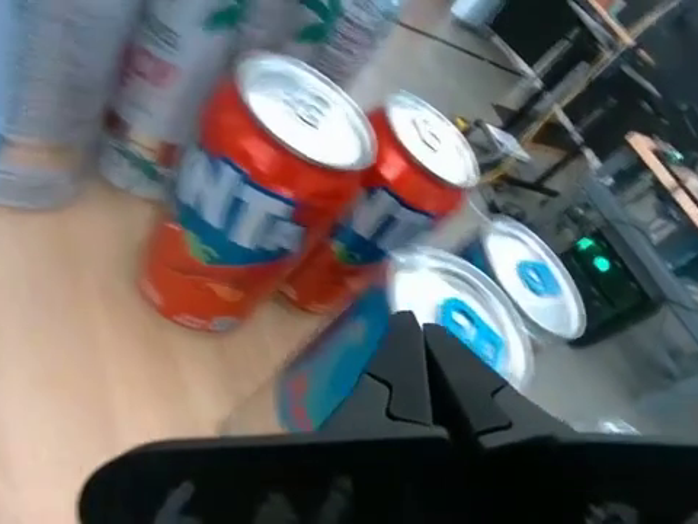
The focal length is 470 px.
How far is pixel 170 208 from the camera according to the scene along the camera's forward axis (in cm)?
18.9

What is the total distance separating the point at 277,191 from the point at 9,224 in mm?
136

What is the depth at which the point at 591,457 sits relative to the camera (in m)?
0.04

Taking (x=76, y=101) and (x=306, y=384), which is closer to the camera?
(x=306, y=384)

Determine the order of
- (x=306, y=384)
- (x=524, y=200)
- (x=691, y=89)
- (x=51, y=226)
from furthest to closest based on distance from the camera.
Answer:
(x=524, y=200)
(x=691, y=89)
(x=51, y=226)
(x=306, y=384)

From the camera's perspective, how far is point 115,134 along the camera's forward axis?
0.23m

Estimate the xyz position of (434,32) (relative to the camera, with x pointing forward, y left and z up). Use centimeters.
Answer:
(375.1, -69.1, 185.2)

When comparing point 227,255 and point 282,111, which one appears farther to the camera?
point 227,255

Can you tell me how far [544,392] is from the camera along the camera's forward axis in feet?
6.26

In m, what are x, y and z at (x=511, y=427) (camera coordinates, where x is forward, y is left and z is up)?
(0.060, -0.021, -0.022)

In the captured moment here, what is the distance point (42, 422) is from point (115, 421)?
0.079ft

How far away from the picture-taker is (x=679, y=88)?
7.547ft

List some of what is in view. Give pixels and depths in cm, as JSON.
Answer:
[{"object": "blue cans", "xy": [530, 277], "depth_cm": 16.7}]

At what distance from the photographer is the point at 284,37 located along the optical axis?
0.676 feet

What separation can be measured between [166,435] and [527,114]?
3.32 metres

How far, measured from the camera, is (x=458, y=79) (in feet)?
11.71

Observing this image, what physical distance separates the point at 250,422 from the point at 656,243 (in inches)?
104.49

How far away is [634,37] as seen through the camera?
2.18 metres
